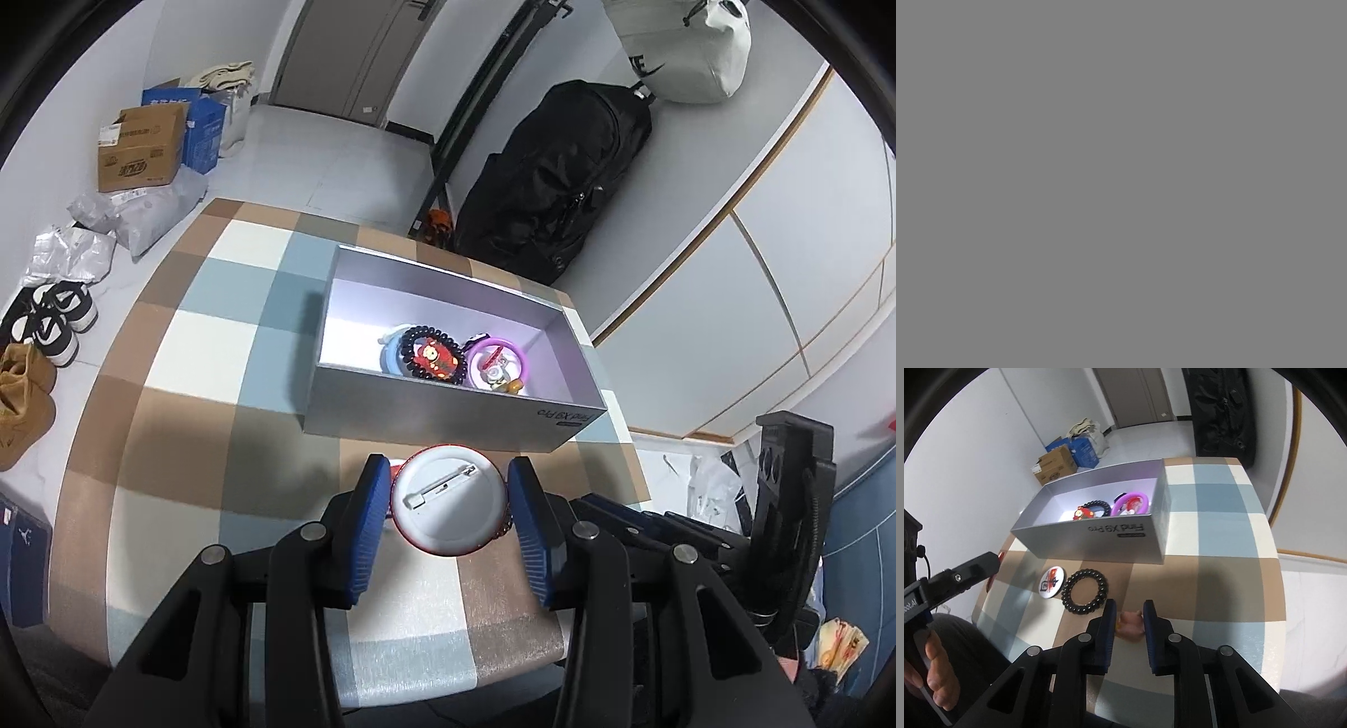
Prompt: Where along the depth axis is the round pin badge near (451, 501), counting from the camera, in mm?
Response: 117 mm.

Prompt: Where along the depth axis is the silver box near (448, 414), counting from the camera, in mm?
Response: 186 mm.

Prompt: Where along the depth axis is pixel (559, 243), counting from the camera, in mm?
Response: 517 mm.

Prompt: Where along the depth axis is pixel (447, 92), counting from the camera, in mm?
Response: 1718 mm.

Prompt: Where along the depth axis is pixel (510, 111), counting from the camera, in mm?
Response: 883 mm.

